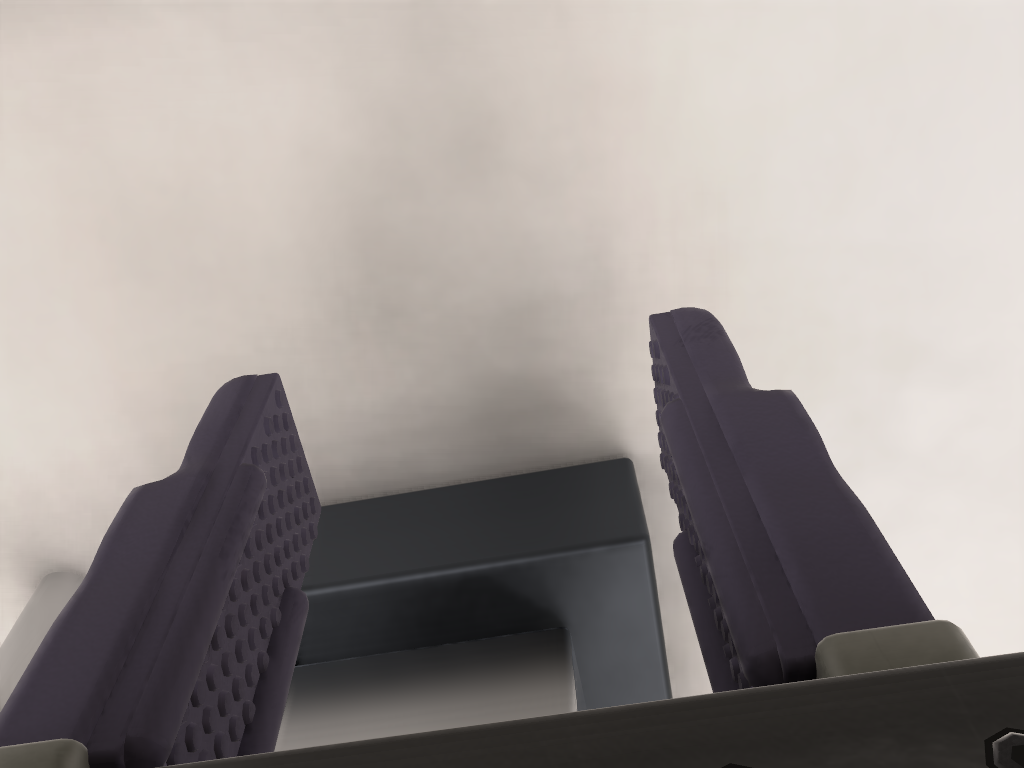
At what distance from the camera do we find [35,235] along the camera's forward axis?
0.183m

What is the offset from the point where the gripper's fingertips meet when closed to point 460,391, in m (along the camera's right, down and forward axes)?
(-0.006, -0.004, 0.050)

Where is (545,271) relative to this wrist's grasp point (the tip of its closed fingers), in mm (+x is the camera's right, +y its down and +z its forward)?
(13, -29, 36)

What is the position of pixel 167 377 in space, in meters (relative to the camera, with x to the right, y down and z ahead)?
(-0.075, -0.001, 0.200)

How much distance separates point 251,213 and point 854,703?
0.497ft

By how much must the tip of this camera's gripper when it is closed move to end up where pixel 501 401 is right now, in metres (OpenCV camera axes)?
(0.004, -0.001, 0.052)

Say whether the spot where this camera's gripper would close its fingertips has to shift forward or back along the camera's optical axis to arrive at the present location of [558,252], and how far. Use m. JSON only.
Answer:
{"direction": "forward", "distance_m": 0.034}

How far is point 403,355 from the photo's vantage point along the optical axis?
19.9cm

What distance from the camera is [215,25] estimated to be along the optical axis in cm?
16.4

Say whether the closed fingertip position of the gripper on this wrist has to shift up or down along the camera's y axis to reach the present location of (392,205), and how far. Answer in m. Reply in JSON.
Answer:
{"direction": "up", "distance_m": 0.041}

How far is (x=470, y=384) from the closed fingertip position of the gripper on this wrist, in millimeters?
50

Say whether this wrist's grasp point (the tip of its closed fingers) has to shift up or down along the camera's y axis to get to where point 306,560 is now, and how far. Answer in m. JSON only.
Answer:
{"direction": "down", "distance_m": 0.023}

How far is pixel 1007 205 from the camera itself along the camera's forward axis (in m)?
0.184

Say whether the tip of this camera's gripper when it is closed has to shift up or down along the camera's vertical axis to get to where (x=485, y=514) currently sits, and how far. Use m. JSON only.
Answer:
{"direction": "down", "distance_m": 0.024}

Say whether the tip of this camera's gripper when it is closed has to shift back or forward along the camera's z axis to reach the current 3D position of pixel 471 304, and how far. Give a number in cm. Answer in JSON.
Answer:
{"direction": "forward", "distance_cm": 4.0}

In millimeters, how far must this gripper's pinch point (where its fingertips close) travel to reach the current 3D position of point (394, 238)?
50

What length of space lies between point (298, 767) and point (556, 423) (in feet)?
0.481

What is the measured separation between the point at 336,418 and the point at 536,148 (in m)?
0.075

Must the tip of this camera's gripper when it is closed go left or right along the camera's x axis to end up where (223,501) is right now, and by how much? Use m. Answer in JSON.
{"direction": "left", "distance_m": 0.031}

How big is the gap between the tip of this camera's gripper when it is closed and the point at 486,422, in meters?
0.055
